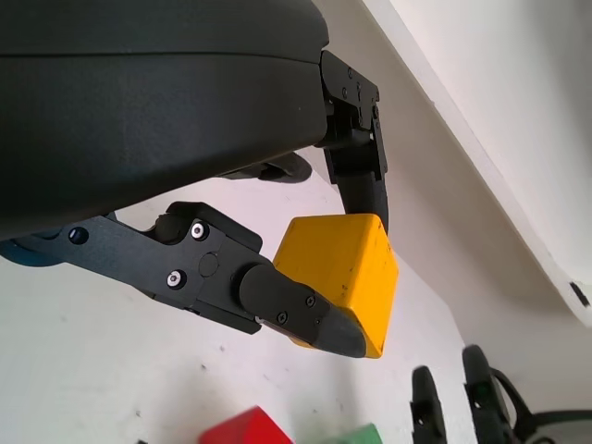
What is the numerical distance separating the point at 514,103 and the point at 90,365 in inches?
25.72

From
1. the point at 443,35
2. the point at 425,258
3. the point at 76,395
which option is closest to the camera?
the point at 76,395

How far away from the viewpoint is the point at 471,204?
0.66 meters

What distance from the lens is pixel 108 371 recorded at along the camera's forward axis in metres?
0.19

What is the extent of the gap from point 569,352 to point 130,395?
42.32 inches

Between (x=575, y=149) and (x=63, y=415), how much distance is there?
0.78m

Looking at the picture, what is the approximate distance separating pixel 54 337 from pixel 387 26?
0.50 m

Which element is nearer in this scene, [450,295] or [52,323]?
[52,323]

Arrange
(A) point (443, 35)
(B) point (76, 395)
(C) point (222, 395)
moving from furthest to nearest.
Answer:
(A) point (443, 35)
(C) point (222, 395)
(B) point (76, 395)

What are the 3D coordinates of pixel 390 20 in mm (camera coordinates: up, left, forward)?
(263, -127, 478)

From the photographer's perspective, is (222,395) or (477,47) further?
(477,47)

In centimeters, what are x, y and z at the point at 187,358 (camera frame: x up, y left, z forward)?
(-9.1, 7.0, 23.5)

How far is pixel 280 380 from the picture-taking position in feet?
0.95

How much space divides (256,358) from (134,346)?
10.1 cm

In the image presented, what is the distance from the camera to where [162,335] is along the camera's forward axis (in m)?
0.23

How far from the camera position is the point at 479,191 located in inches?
25.09

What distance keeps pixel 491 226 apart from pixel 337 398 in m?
0.51

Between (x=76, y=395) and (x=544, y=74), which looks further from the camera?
(x=544, y=74)

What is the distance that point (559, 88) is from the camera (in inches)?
22.07

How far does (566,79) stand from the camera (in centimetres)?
55.2

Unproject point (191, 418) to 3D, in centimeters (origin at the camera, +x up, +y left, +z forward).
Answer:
(-11.9, 6.2, 21.5)

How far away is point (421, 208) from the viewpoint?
2.195 feet

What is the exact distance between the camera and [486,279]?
2.549 feet
